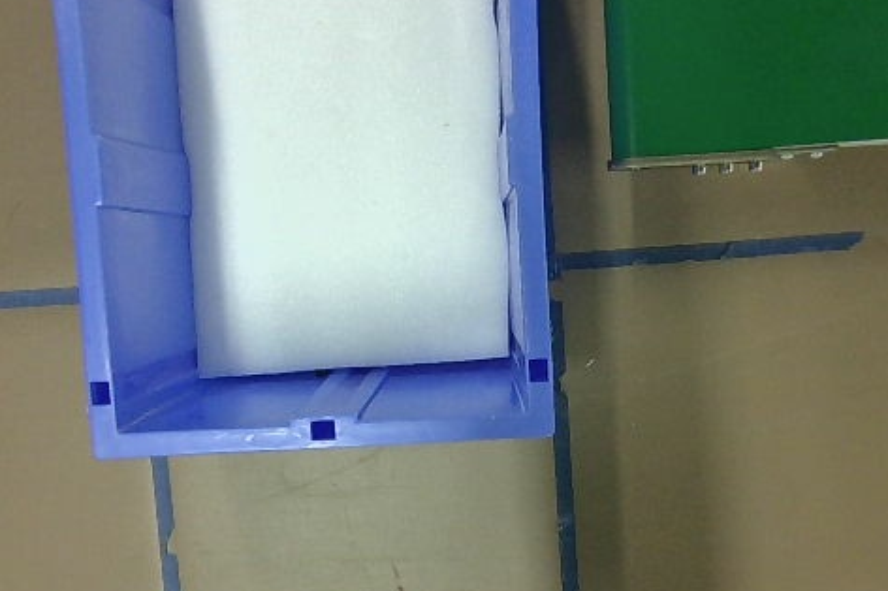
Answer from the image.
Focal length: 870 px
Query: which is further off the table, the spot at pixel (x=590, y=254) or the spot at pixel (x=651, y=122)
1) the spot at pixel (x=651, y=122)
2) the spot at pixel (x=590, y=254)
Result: 1
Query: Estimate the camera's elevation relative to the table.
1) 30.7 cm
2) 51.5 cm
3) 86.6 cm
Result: 2
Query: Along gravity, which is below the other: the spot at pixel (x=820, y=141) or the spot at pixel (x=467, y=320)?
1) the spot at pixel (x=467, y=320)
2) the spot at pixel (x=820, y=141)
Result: 1
